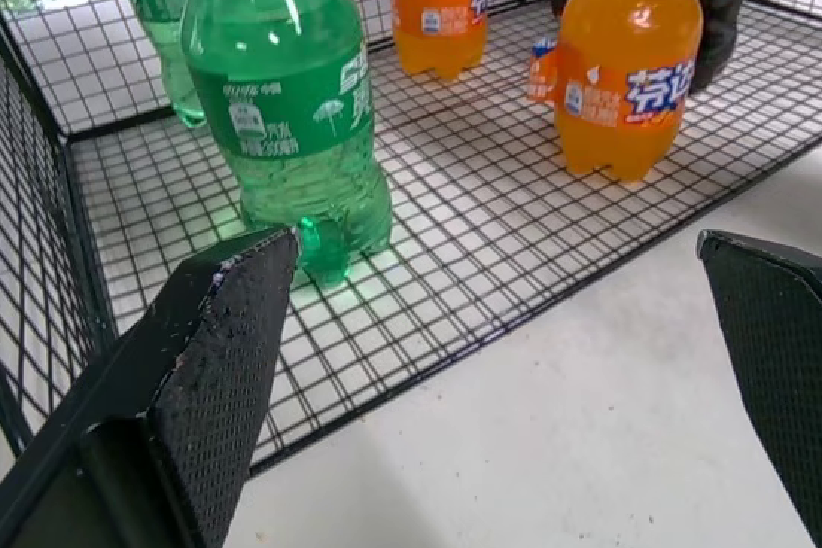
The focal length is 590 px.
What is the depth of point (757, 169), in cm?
30.2
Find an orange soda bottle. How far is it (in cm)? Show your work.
Pixel: (623, 64)
Opposite edges: (561, 13), (701, 38)
Apparent size = √((701 − 561)² + (38 − 13)²) = 142 px
Physical size ≈ 6.3 cm
Distance from the camera = focal length × physical size / apparent size = 590 × 6.3 / 142 = 26.2 cm
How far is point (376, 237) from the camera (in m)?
0.259
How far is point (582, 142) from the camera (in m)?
0.293
